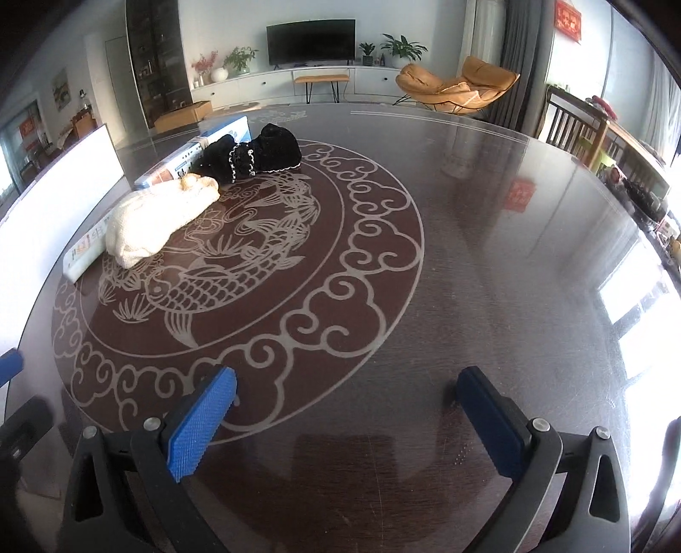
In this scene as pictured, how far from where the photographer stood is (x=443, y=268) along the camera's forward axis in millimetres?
158

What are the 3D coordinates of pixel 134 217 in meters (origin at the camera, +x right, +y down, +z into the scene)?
(-0.150, -0.053, 0.136)

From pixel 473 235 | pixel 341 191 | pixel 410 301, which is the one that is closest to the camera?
pixel 410 301

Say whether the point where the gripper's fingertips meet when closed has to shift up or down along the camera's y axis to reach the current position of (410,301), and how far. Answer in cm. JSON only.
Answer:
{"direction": "up", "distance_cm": 3.1}

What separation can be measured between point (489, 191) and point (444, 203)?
69 mm

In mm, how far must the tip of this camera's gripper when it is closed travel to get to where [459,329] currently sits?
64

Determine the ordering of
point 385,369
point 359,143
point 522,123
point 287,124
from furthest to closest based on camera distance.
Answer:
point 522,123, point 287,124, point 359,143, point 385,369

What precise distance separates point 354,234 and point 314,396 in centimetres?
11.0

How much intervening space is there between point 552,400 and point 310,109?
1.660 feet

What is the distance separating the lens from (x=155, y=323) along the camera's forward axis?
0.133 metres

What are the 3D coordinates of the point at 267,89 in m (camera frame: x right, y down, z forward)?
(-0.821, -2.126, 2.055)

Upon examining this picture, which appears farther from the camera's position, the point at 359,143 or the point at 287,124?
the point at 287,124

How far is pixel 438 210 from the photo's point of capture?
19.5 centimetres

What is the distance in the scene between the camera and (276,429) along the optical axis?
10.3cm

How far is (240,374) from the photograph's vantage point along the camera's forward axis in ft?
0.386

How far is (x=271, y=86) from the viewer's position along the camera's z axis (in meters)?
2.034

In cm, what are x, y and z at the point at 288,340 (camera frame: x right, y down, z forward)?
(-2.9, 2.5, 12.9)

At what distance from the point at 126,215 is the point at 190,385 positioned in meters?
0.130

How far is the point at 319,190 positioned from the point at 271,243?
0.071m

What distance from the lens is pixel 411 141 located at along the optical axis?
28.4 centimetres

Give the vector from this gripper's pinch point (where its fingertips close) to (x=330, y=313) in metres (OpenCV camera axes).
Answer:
(-0.009, -0.025, 0.010)

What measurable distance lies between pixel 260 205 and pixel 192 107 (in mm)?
2927

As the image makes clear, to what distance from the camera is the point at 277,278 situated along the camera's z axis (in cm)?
15.3

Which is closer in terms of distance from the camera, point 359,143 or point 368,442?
point 368,442

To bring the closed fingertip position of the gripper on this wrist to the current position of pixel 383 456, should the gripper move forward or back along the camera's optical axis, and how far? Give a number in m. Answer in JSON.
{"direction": "back", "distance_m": 0.033}

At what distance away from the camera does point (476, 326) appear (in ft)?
0.437

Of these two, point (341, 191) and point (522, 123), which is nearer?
point (341, 191)
